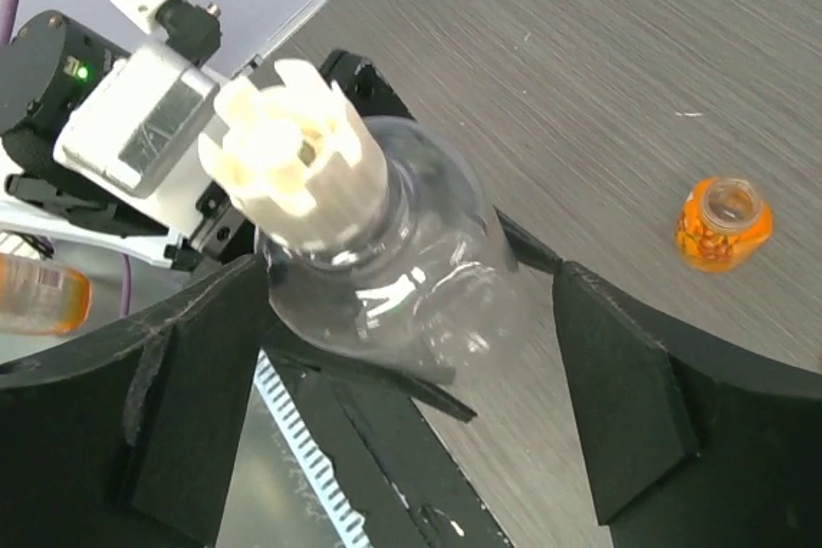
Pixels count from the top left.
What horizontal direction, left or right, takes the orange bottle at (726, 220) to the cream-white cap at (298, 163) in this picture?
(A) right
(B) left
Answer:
(B) left
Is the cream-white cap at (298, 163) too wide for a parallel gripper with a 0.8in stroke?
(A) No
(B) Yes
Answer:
(B) Yes
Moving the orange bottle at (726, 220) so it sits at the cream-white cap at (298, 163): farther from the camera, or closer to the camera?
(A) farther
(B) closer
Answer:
(B) closer
